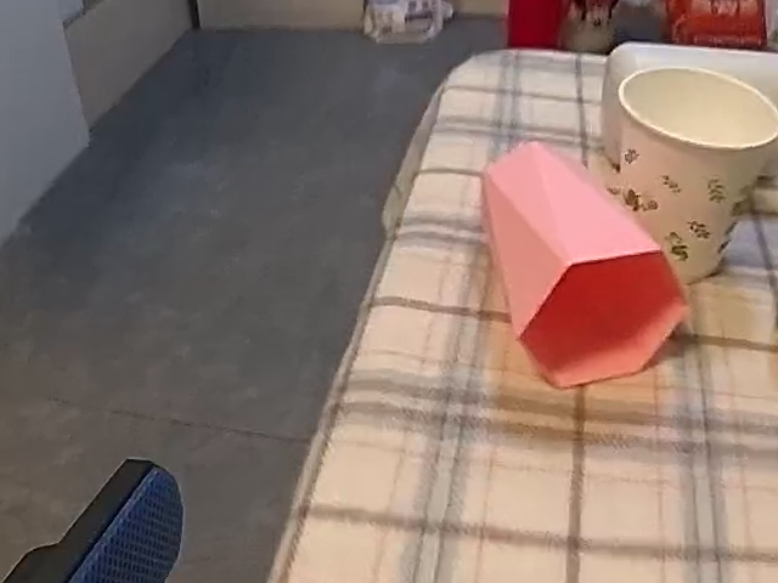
Prompt: Sliding the floral white cup near [689, 168] straight sideways out of the frame, which way is the longer trip, right or left?
Response: Left

Prompt: For someone standing in front of the camera and facing it, is the floral white cup near [689, 168] to their right or left?
Response: Left

